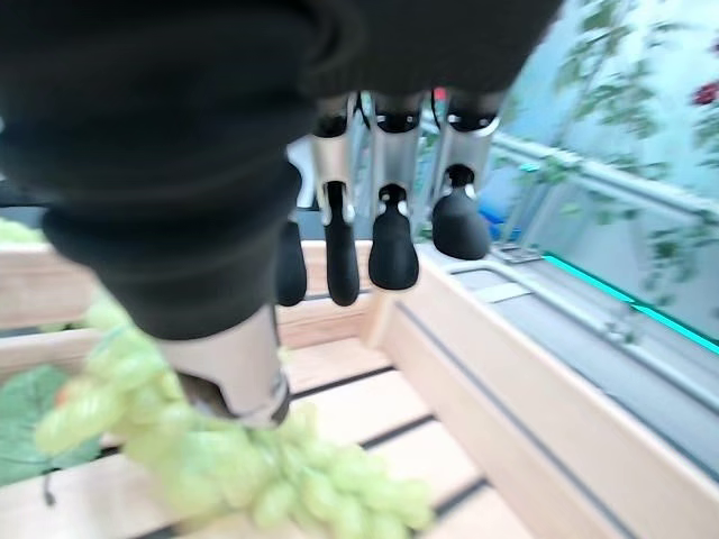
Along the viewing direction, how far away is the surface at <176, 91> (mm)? 44
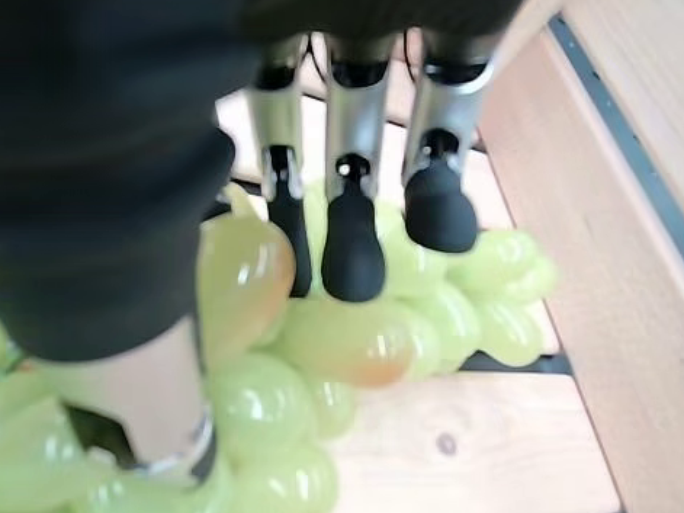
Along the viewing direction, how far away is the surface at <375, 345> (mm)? 130
